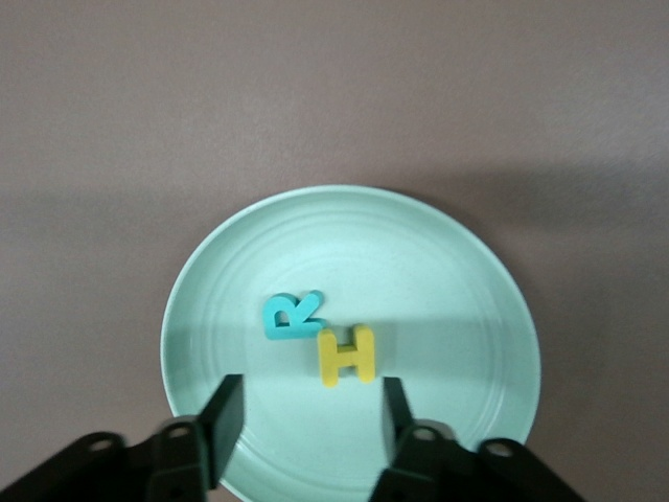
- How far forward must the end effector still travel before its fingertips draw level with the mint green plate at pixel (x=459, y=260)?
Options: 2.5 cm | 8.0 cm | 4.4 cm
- 4.4 cm
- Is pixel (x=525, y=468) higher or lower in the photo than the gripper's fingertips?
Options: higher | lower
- lower
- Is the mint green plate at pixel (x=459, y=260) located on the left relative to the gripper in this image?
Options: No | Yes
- No
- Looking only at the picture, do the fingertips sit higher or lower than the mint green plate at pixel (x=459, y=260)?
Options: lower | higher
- lower
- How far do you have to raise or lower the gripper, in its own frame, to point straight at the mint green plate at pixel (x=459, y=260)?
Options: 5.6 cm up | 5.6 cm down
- 5.6 cm up
